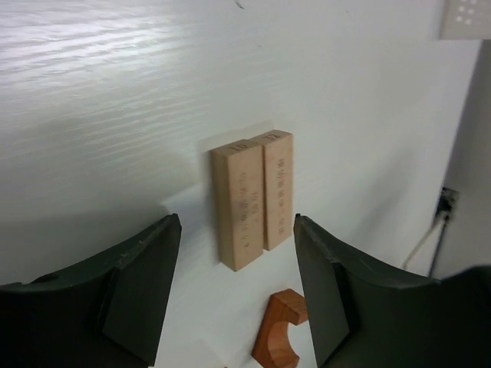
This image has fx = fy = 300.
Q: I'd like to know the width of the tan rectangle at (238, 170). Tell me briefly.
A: Best guess: 2.8 cm.
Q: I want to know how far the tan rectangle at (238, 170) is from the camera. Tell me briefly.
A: About 15.5 cm.
